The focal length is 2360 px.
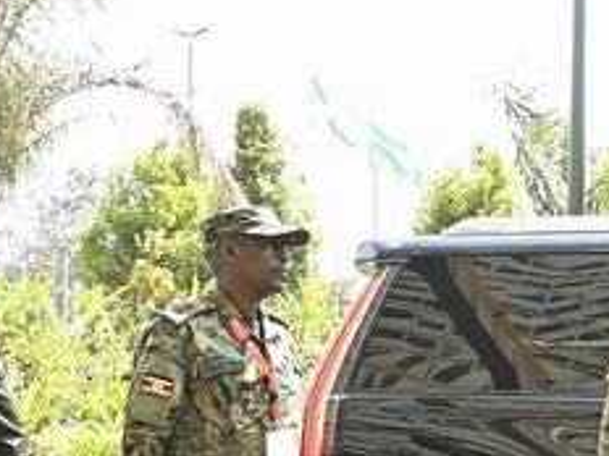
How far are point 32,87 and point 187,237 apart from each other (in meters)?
24.9

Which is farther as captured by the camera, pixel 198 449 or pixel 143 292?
pixel 143 292

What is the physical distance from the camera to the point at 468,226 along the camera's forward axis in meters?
7.51

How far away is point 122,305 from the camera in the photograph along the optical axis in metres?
22.7

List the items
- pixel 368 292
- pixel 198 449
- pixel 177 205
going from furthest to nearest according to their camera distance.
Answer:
pixel 177 205 → pixel 368 292 → pixel 198 449

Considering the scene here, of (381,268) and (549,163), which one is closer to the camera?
(381,268)

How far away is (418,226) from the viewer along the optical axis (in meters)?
47.3

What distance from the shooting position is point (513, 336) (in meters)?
7.16

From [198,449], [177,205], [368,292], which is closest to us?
[198,449]

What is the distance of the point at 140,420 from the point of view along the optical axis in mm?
5983

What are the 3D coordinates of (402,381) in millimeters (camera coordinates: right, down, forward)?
(299, 468, 7195)

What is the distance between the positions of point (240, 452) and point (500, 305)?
56.1 inches

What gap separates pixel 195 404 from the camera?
605cm

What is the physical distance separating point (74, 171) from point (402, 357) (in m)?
13.2

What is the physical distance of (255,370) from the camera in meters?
6.07

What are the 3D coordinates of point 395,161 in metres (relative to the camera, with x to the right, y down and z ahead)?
(1.75, -1.29, 45.78)

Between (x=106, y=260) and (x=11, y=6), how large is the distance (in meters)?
26.9

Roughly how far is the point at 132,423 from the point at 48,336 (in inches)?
567

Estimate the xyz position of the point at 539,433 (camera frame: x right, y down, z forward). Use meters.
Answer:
(0.70, 0.61, 6.97)

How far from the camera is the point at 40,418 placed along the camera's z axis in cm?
1819

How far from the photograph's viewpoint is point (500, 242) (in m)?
7.28

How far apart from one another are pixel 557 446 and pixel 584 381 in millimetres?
227
